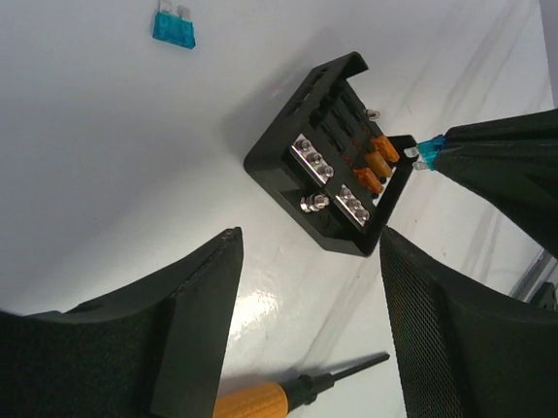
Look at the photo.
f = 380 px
The blue fuse near (x=173, y=29) is located 0.111 m from the end effector's fingertips.
